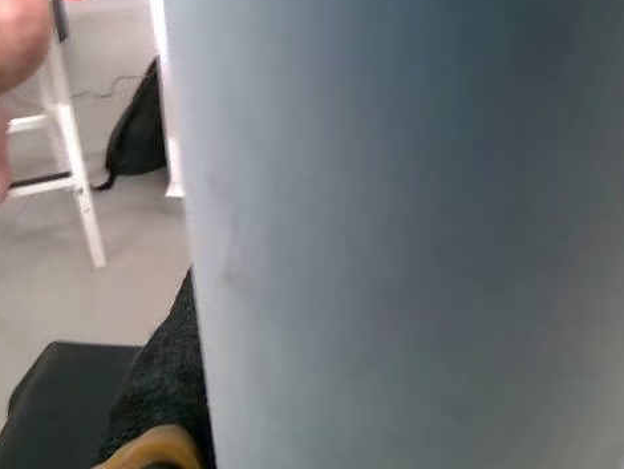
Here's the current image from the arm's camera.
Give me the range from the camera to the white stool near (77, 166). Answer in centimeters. 118.7 cm
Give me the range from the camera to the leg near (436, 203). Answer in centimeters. 4.5 cm
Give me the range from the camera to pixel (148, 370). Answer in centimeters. 6.6 cm
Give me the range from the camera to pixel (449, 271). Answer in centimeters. 4.7 cm
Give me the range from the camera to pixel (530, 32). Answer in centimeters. 3.9 cm
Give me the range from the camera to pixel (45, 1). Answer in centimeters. 91.4 cm
